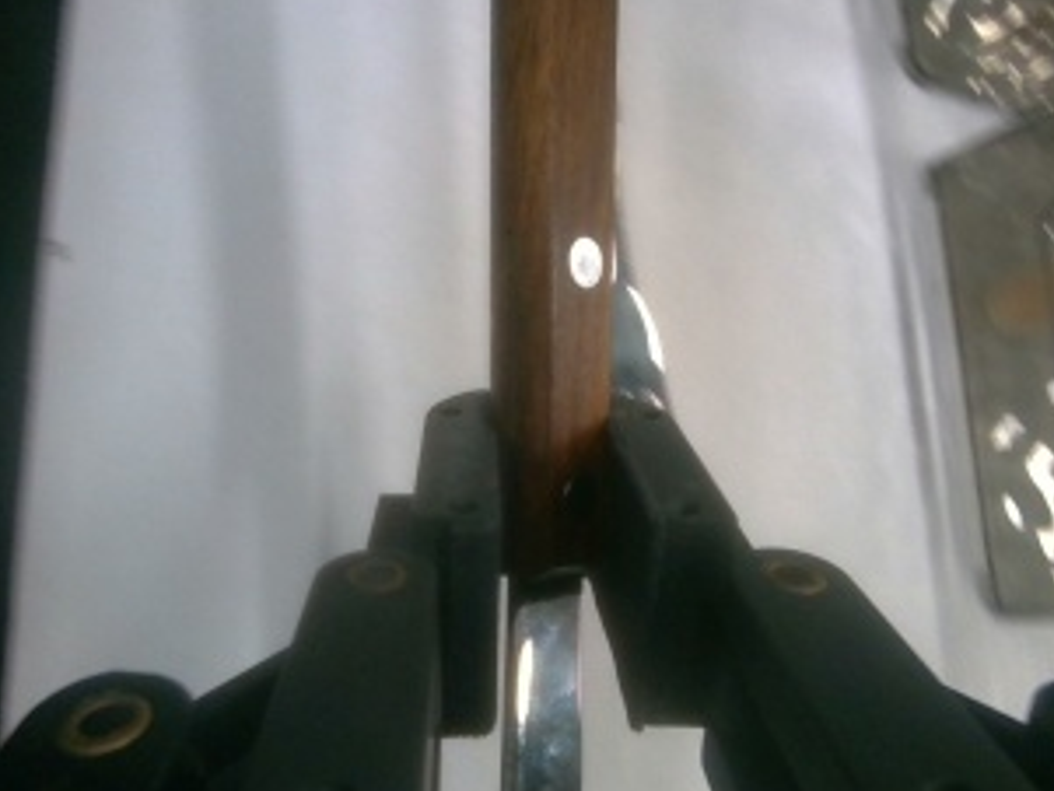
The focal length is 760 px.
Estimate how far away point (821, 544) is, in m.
0.20
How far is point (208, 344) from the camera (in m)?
0.13
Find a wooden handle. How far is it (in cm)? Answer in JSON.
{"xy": [555, 15], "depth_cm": 7.8}
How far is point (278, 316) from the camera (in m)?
0.14
